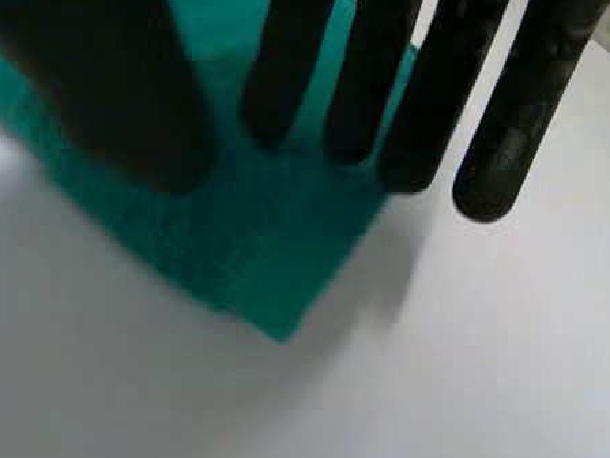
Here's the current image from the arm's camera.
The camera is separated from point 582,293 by 9 in.
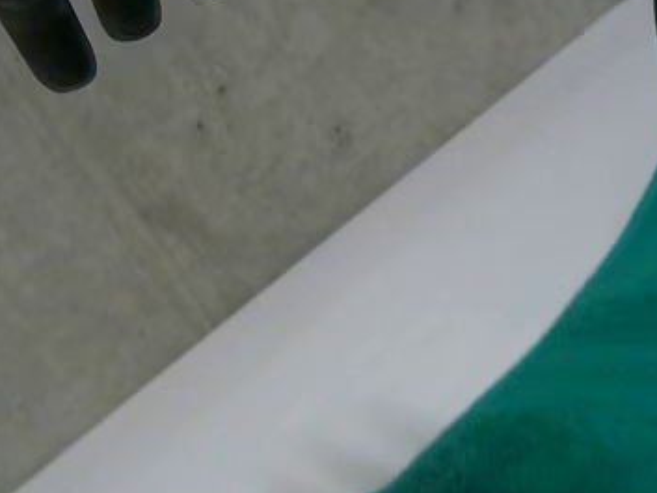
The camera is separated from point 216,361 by 23 in.
